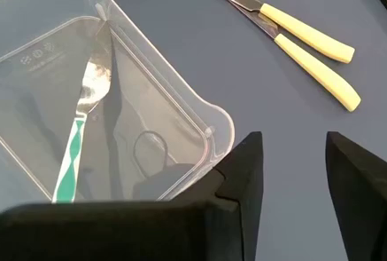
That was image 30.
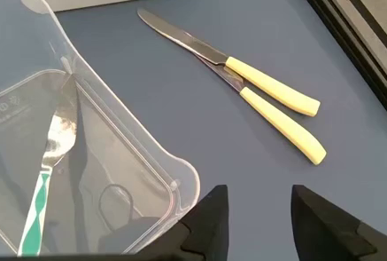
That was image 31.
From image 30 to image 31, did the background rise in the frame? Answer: No
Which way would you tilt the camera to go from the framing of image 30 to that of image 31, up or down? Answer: Up
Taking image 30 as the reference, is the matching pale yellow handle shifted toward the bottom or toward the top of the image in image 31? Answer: Toward the bottom
